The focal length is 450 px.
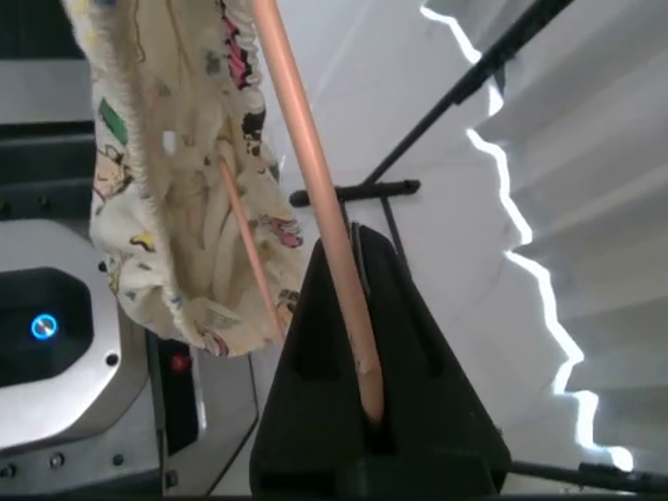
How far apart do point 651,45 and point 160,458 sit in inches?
54.67

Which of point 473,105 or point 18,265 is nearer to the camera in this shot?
point 18,265

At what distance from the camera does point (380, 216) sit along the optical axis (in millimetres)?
1300

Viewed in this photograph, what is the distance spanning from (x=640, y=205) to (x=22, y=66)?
1.33 meters

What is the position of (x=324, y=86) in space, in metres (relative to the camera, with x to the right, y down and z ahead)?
(-0.029, -0.499, 1.367)

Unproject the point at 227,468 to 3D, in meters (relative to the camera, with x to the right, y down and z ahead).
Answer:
(-0.177, 0.361, 0.733)

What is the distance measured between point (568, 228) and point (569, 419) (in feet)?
1.81

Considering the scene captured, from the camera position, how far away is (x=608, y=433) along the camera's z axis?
4.265 feet

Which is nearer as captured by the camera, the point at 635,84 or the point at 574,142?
the point at 635,84

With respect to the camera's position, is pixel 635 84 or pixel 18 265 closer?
pixel 18 265

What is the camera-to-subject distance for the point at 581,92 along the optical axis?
1.30 metres

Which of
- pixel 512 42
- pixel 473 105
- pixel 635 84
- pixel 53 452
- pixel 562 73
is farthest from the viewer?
pixel 473 105

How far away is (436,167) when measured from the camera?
143.1cm

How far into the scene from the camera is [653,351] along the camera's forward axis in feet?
3.93

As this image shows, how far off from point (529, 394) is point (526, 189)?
0.64 meters

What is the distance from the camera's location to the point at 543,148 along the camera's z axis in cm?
143.6

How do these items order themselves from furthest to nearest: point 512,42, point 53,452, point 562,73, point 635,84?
1. point 562,73
2. point 635,84
3. point 512,42
4. point 53,452

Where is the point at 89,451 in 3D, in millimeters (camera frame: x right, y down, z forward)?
(-149, 123, 264)

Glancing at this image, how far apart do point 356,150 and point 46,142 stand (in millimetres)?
1109

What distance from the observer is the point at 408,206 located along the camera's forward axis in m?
1.35

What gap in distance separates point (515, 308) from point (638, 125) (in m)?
0.58

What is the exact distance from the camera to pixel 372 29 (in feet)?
4.96

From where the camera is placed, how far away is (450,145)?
4.847 feet
